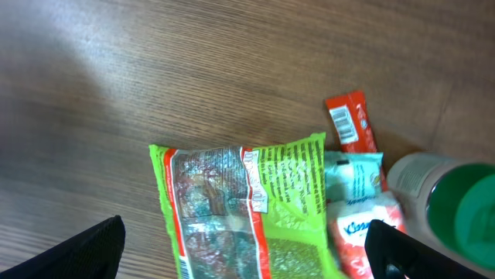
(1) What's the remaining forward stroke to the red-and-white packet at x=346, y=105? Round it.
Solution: Approximately 15 centimeters.
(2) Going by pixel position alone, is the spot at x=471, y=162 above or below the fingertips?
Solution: In the shot, the spot at x=471, y=162 is above the fingertips.
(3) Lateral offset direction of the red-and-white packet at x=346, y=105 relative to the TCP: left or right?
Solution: For the red-and-white packet at x=346, y=105, it's right.
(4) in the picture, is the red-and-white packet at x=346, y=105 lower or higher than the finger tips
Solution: In the picture, the red-and-white packet at x=346, y=105 appears higher than the finger tips.
